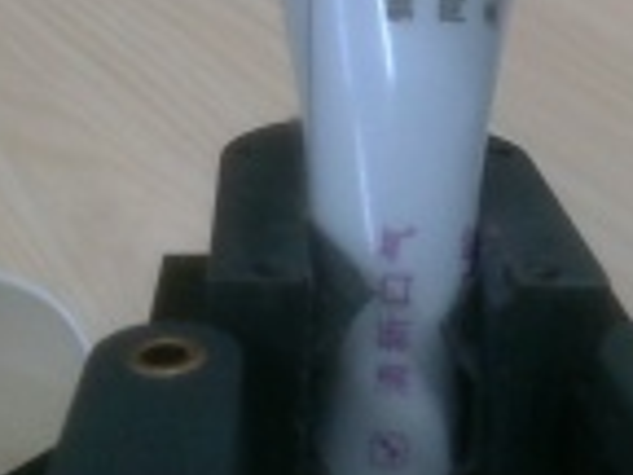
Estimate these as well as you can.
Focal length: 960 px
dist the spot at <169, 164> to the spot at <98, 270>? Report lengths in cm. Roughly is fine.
From the spot at <169, 164> to the spot at <98, 270> it is 5 cm.
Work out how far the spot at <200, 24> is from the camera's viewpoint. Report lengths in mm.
The camera sees the spot at <200, 24> at a depth of 395 mm.
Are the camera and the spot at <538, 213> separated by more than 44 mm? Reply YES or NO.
YES
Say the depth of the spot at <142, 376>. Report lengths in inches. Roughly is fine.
The range from the camera to the spot at <142, 376> is 3 in.
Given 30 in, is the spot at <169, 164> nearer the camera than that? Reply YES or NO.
YES
